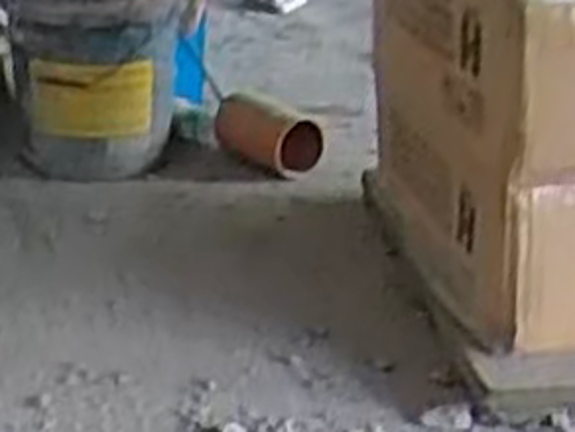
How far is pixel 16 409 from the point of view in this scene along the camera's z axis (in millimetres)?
1626

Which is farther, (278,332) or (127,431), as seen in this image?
(278,332)

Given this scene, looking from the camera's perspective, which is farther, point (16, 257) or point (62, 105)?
point (62, 105)

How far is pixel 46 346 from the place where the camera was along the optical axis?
69.68 inches

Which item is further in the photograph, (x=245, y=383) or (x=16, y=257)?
(x=16, y=257)

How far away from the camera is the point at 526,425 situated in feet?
5.082

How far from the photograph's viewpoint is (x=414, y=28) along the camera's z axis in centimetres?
169.0

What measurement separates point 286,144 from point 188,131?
203 mm

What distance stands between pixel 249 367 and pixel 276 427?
0.144 metres

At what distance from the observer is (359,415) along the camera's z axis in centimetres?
157.6

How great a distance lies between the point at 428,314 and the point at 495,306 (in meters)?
0.187

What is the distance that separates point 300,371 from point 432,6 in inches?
18.73

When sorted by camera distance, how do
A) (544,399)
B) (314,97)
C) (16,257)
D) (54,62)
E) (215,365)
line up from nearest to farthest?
(544,399) → (215,365) → (16,257) → (54,62) → (314,97)

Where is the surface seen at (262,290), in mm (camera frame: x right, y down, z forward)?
(-35, 106, 1936)

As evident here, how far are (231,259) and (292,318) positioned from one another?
0.261 meters

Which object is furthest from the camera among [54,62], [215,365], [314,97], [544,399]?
[314,97]

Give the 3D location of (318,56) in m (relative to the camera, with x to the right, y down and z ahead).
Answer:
(0.065, -0.344, 2.976)

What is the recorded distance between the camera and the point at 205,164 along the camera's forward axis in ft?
7.711

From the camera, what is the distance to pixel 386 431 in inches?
60.57

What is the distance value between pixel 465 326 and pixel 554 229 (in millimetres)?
166

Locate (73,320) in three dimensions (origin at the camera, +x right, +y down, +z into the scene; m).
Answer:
(-0.291, 0.142, 1.846)

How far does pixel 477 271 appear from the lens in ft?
5.370

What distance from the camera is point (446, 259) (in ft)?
5.558
